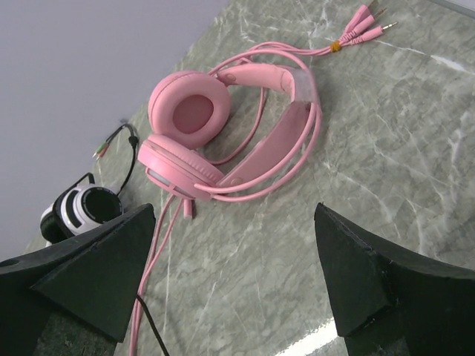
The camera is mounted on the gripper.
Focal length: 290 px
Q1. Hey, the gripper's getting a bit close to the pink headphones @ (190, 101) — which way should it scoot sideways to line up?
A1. Left.

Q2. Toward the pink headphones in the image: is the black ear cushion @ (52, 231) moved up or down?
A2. Up.

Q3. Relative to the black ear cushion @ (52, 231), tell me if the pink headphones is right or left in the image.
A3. Right.

